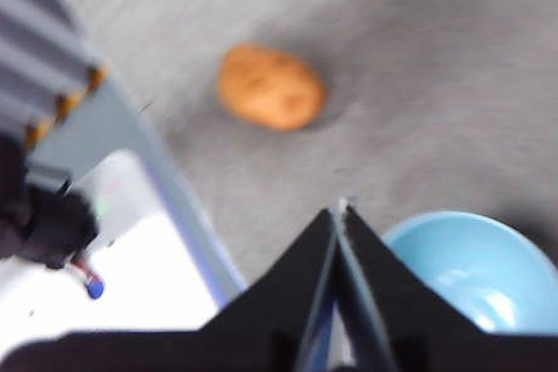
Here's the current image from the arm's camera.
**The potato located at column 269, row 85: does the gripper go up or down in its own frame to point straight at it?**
It's down in the gripper's frame.

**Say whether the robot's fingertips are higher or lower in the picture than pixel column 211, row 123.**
In the picture, the robot's fingertips appear lower than pixel column 211, row 123.

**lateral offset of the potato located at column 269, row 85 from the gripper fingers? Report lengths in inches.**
It's 2.1 inches to the left.

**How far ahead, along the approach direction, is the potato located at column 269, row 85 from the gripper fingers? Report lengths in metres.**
Still 0.286 metres.

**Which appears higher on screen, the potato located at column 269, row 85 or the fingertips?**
The potato located at column 269, row 85 is higher in the camera image.

